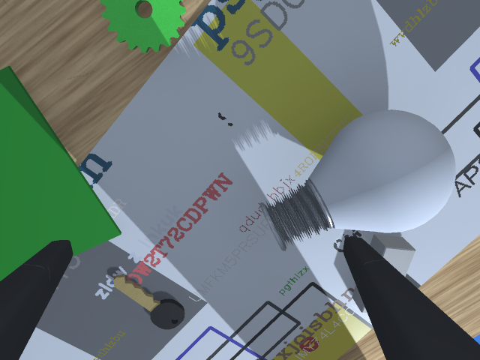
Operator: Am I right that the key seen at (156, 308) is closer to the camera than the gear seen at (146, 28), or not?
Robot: No.
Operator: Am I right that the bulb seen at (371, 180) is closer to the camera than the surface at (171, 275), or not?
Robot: Yes.
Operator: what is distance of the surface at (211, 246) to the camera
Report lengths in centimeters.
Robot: 20.8 cm, roughly.
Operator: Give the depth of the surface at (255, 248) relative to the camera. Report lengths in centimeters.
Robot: Roughly 21.2 cm from the viewpoint.
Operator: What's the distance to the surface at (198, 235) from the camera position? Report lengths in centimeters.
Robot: About 20.4 cm from the camera.
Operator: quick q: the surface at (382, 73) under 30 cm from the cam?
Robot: Yes.
